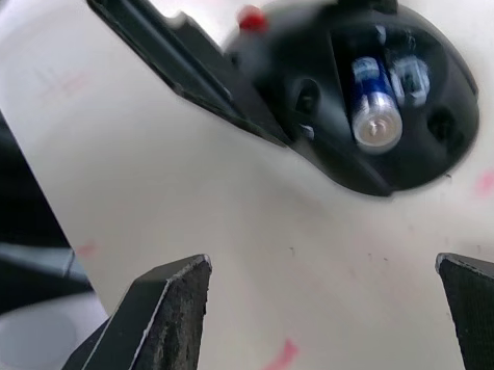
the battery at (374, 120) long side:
0.030 meters
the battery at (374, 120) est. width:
0.013 meters
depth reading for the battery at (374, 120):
0.122 meters
